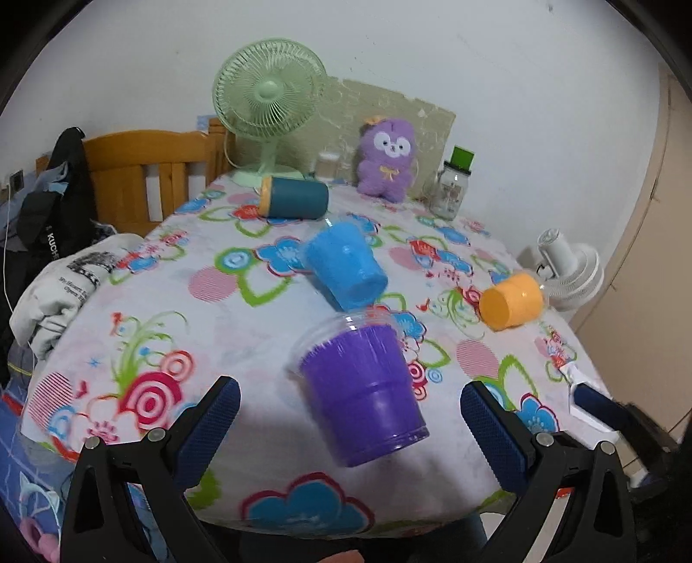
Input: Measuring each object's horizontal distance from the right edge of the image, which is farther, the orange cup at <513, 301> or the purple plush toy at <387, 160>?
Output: the purple plush toy
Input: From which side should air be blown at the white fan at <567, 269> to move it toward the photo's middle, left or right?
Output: right
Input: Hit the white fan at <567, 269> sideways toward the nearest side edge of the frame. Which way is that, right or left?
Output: right
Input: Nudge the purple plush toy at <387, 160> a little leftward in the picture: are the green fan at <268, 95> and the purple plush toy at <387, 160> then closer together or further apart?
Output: closer together
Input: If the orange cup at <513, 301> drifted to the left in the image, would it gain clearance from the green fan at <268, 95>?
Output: no
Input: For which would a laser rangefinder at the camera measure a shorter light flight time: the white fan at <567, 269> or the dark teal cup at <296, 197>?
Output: the dark teal cup
